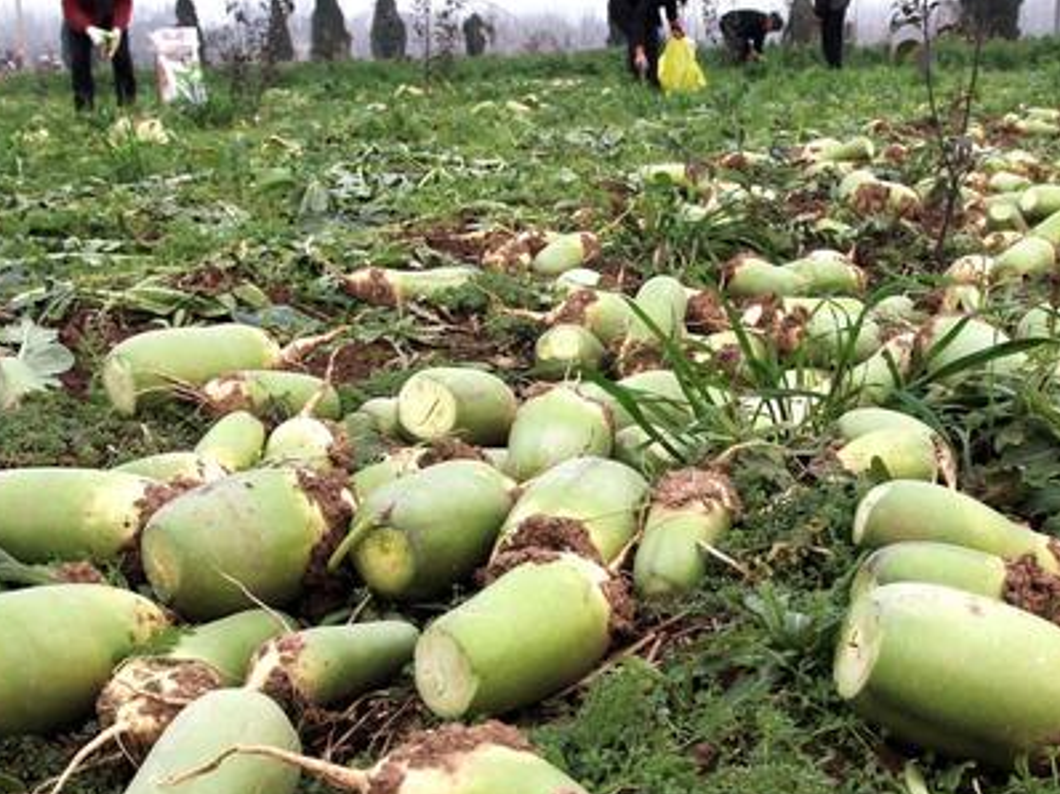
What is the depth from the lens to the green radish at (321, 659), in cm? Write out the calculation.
Edge pixels: (246, 676), (412, 657)
Physical size parallel to the image plane ~ 31.4 cm
Size in the image = sqrt((412 - 246)**2 + (676 - 657)**2) = 167 px
Focal length ~ 1360 px
Distance = focal length * physical size / size in the image = 1360 * 31.4 / 167 = 255.7 cm
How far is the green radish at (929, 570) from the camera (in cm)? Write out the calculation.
Edge pixels: (855, 571), (1008, 569)
Physical size parallel to the image plane ~ 28.5 cm
Size in the image = sqrt((1008 - 855)**2 + (571 - 569)**2) = 153 px
Distance = focal length * physical size / size in the image = 1360 * 28.5 / 153 = 253.3 cm
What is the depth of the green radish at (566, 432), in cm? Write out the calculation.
Edge pixels: (508, 435), (615, 435)
Physical size parallel to the image plane ~ 26.2 cm
Size in the image = 615 - 508 = 107 px
Distance = focal length * physical size / size in the image = 1360 * 26.2 / 107 = 333.0 cm
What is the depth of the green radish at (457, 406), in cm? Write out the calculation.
Edge pixels: (396, 401), (517, 409)
Physical size parallel to the image plane ~ 32.1 cm
Size in the image = sqrt((517 - 396)**2 + (409 - 401)**2) = 121 px
Distance = focal length * physical size / size in the image = 1360 * 32.1 / 121 = 360.8 cm
